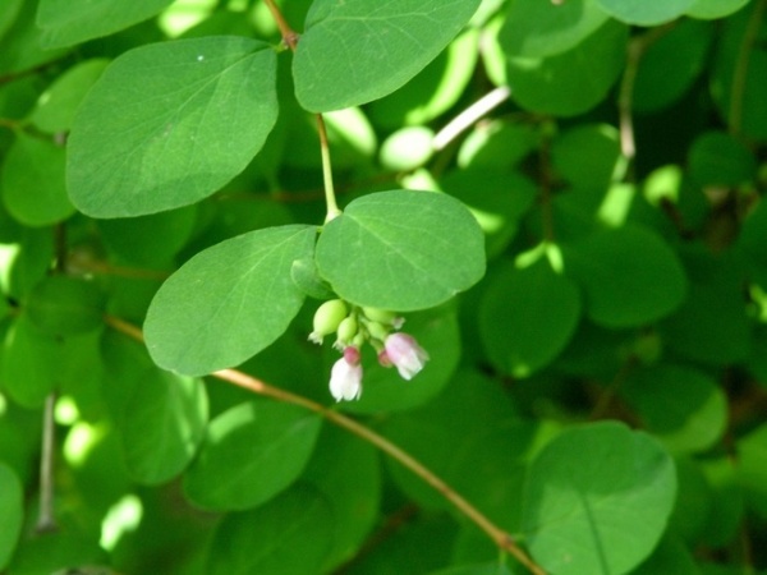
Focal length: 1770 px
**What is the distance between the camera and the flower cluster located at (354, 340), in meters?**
approx. 0.214 m

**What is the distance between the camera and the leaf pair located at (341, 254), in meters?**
approx. 0.200 m

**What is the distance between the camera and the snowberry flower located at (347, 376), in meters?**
approx. 0.214 m

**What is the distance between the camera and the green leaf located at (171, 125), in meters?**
approx. 0.215 m

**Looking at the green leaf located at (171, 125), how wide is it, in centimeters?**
approx. 2.0 cm

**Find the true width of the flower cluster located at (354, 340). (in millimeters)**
approx. 14 mm

